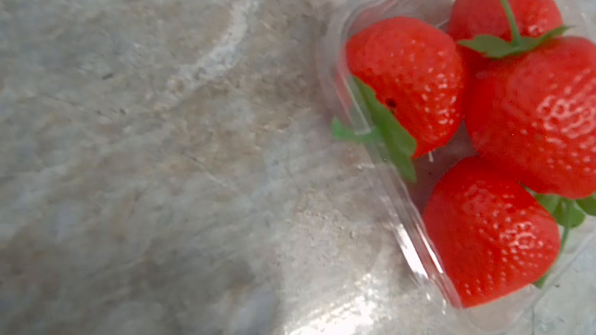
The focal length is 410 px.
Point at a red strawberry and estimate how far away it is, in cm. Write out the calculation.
Pixel: (492, 231)
Endpoints: (437, 252), (538, 201)
Size in the image = √((538 − 437)² + (252 − 201)²) = 113 px
Real size ≈ 3.3 cm
Distance from the camera = focal length × real size / size in the image = 410 × 3.3 / 113 = 12.0 cm
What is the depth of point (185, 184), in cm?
12.1
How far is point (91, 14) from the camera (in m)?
0.115
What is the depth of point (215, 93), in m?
0.126
